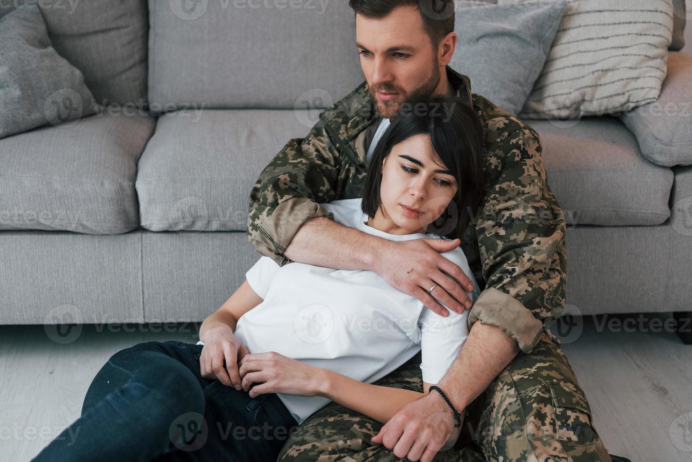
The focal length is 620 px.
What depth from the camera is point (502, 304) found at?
3.65 ft

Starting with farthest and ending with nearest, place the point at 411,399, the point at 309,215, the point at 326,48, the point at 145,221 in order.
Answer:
the point at 326,48 > the point at 145,221 > the point at 309,215 > the point at 411,399

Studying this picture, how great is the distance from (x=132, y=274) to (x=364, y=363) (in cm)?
82

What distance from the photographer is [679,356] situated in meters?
1.84

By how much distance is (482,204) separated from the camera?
4.18 feet

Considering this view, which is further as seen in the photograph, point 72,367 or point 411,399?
point 72,367

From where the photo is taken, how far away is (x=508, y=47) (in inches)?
75.7

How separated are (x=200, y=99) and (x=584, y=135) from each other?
127 cm

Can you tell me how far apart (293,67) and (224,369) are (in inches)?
51.3

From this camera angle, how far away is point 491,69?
191cm

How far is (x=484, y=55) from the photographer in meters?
1.94

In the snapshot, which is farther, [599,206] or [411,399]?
[599,206]

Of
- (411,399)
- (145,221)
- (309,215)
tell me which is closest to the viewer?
(411,399)

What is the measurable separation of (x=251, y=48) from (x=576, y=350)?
1.44 meters

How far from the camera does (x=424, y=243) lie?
1201 mm

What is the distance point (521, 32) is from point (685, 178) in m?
0.64

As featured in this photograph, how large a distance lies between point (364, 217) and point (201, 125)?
0.84m

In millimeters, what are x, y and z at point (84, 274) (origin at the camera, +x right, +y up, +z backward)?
(-702, -117, -1669)

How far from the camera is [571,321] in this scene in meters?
1.97

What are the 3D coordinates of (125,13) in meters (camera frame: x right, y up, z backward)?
(-0.77, 0.76, -2.17)

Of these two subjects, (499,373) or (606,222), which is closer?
(499,373)

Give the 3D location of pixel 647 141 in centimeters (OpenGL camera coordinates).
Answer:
(83, 25, -171)

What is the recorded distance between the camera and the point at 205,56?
2139mm
